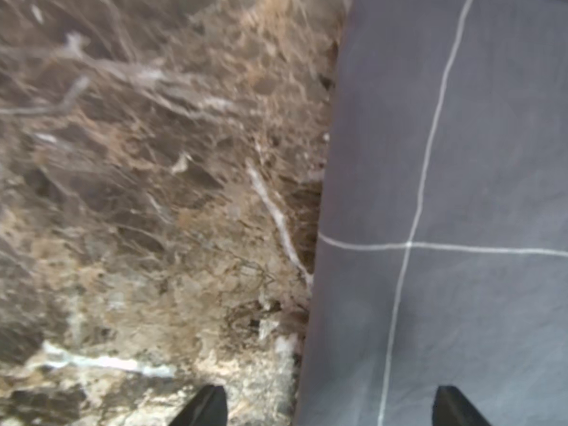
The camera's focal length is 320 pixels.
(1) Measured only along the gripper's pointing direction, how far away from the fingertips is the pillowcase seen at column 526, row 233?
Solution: 3.4 cm forward.
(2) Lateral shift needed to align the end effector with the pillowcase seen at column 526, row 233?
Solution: Approximately 6.7 cm to the right.
